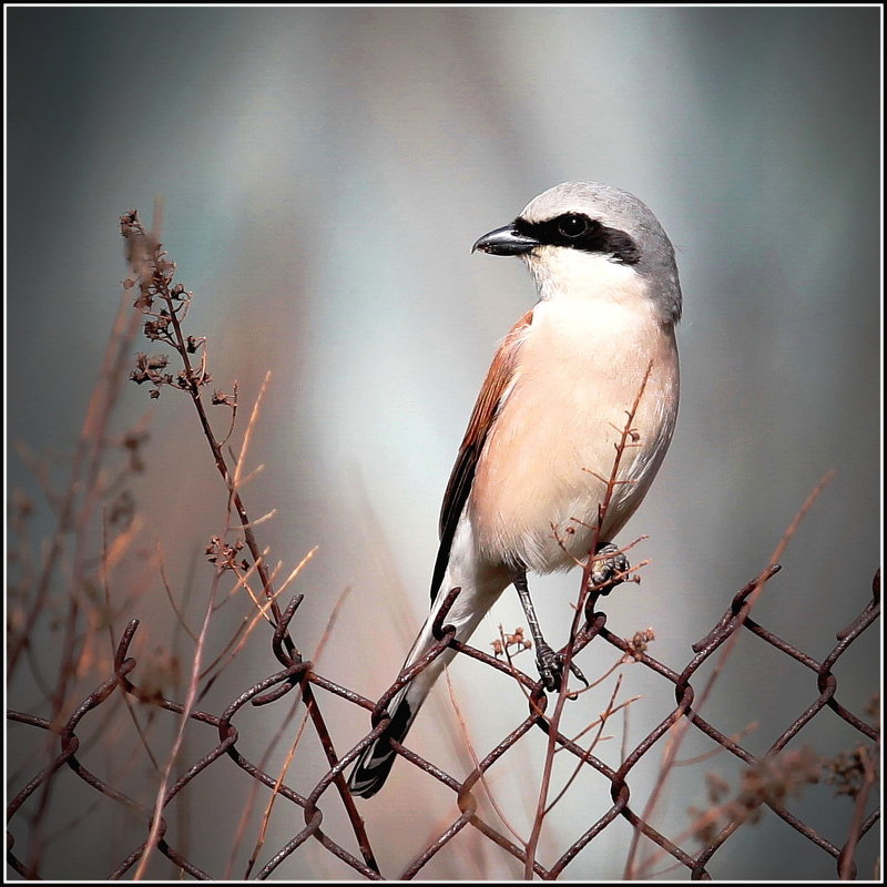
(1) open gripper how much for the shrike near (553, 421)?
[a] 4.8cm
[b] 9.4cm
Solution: a
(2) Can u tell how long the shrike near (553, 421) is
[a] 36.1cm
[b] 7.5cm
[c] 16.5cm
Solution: c
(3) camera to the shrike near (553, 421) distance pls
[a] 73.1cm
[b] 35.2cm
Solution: b
